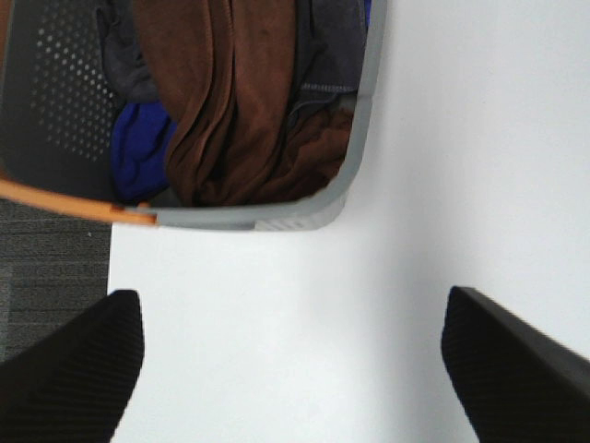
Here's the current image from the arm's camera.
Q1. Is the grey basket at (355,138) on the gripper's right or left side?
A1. For the grey basket at (355,138), it's right.

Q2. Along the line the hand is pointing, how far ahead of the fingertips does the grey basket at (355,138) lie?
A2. Approx. 17.5 centimetres.

